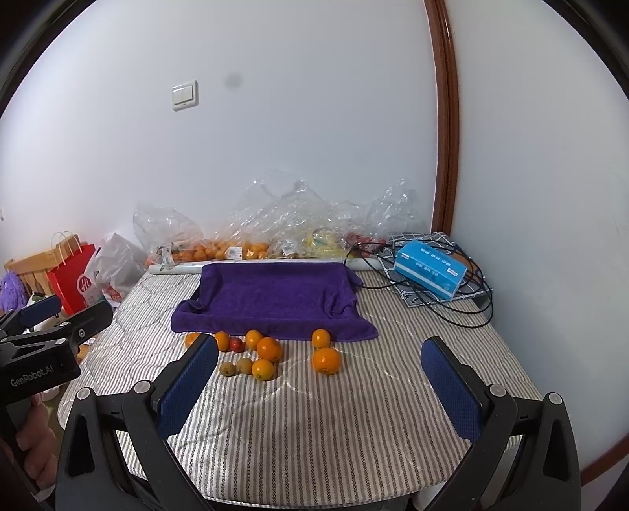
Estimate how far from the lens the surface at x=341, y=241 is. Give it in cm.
60.7 centimetres or so.

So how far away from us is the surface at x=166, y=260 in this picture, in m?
Approximately 0.588 metres.

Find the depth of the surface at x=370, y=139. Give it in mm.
Close to 629 millimetres.

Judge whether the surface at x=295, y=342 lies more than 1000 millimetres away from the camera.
no

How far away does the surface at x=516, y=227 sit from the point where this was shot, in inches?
Somewhere near 15.9 inches.

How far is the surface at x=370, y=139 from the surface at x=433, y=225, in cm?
The distance is about 36.5 centimetres.

